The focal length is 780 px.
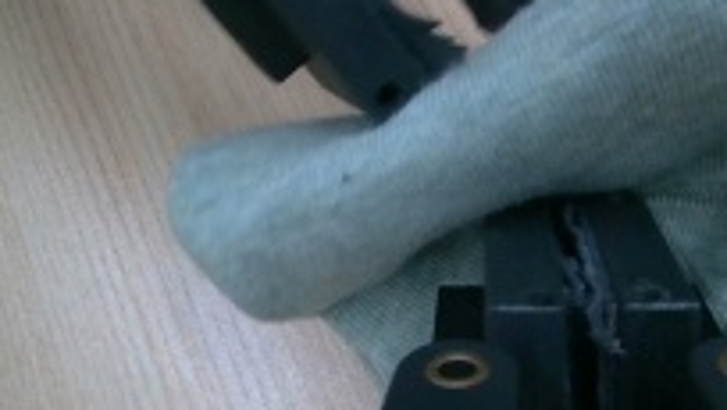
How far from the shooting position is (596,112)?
0.073m

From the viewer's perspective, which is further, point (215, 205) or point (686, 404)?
point (215, 205)

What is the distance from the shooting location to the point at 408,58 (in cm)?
8.4

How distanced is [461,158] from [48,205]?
96 millimetres

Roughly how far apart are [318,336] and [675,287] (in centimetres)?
7.2

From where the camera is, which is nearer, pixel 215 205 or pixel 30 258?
pixel 215 205

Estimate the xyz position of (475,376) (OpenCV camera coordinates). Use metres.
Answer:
(0.009, 0.013, 0.060)

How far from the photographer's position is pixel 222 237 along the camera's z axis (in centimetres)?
8.8

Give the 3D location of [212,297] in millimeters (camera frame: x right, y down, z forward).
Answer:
(-24, 15, 133)

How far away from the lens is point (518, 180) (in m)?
0.078

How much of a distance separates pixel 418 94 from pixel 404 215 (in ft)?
0.042

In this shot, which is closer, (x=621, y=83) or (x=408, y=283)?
(x=621, y=83)

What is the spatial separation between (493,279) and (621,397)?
0.015 meters

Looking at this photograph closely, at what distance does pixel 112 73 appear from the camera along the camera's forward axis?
0.155 m

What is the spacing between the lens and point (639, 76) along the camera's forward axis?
0.229 feet

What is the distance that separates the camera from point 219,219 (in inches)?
3.45

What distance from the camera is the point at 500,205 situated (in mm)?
82

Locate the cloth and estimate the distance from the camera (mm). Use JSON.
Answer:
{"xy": [682, 51], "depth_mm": 68}
